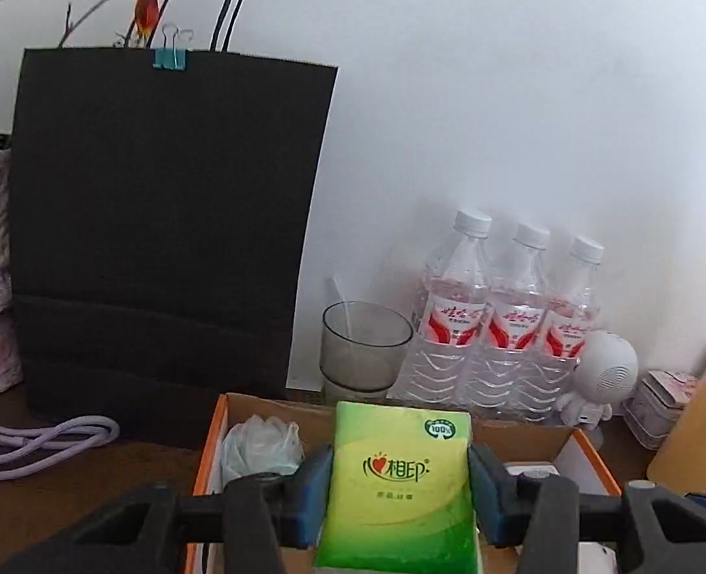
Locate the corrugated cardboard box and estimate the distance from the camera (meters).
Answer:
[590, 453], 0.376 meters

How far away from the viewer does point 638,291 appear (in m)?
0.49

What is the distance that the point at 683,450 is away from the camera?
39.8 centimetres

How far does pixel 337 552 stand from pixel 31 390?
390mm

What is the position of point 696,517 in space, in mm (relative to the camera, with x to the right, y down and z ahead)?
(65, 43, 68)

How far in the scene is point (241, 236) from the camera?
1.080 ft

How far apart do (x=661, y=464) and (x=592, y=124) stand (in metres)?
0.37

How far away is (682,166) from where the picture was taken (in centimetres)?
43.1

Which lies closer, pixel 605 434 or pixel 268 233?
pixel 268 233

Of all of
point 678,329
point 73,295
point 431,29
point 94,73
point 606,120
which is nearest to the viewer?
point 94,73

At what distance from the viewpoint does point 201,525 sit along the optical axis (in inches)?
3.51

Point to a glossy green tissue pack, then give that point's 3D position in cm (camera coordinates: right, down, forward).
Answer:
(400, 488), at (1.3, 5.9, 13.2)

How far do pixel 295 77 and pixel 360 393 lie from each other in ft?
0.92

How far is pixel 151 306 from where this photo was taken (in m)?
0.35

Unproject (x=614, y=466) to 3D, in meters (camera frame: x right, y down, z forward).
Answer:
(0.298, 0.201, 0.467)

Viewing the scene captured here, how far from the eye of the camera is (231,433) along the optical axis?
35.2 cm

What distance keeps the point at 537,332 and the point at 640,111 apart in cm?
25.6

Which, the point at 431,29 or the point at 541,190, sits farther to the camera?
the point at 541,190

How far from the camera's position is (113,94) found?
293mm
